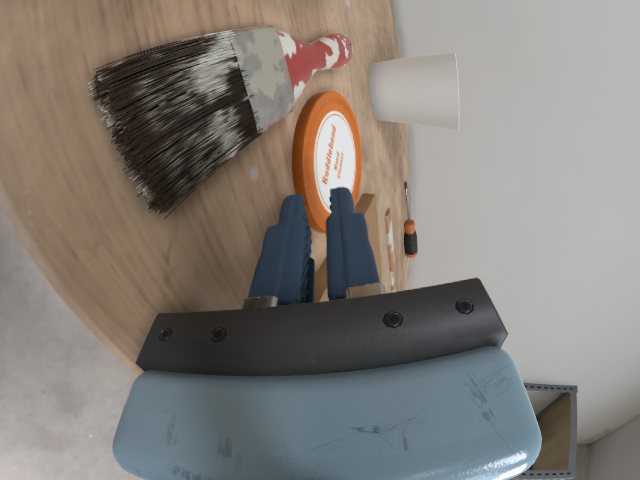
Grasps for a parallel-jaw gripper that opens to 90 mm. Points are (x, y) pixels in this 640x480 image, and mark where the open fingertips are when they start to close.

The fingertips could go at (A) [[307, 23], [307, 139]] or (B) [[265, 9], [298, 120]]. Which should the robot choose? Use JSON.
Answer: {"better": "B", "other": "off_balance"}

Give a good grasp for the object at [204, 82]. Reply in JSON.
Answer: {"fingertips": [[267, 17], [293, 115]]}

